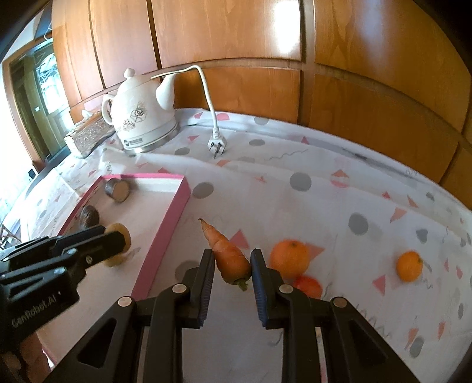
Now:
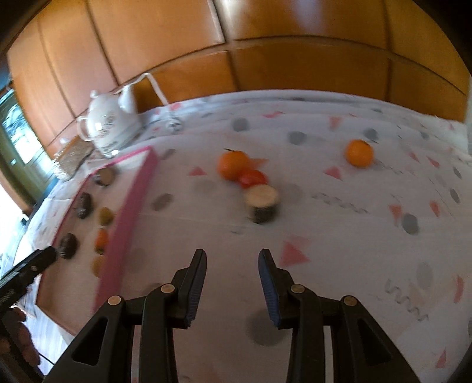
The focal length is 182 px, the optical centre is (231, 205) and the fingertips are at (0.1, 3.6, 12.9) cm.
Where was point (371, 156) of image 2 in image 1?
[418, 274]
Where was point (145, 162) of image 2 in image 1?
[174, 197]
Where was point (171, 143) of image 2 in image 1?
[209, 176]
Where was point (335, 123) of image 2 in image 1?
[397, 216]
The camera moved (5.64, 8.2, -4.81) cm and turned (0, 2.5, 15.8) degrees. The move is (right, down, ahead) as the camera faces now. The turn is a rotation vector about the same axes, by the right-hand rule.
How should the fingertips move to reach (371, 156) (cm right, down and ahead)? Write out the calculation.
In image 1: (418, 274)
Lens distortion: too large to triangulate
Depth by eye ~ 17.6 cm
Right of the camera ~ 17.9 cm
Down from the camera ~ -6.3 cm
From the fingertips = (right, down, depth) - fingertips = (17.9, -6.3, 17.6) - (0.1, 3.6, 12.9) = (17.8, -9.9, 4.7) cm
Is that point where the fingertips would close? no
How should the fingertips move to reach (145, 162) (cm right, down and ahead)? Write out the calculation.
In image 1: (174, 197)
Lens distortion: too large to triangulate
Depth by eye ~ 24.9 cm
Right of the camera ~ -13.1 cm
Down from the camera ~ -6.5 cm
From the fingertips = (right, down, depth) - fingertips = (-13.1, -6.5, 24.9) - (0.1, 3.6, 12.9) = (-13.2, -10.1, 12.0) cm
Is that point where the fingertips would close? no
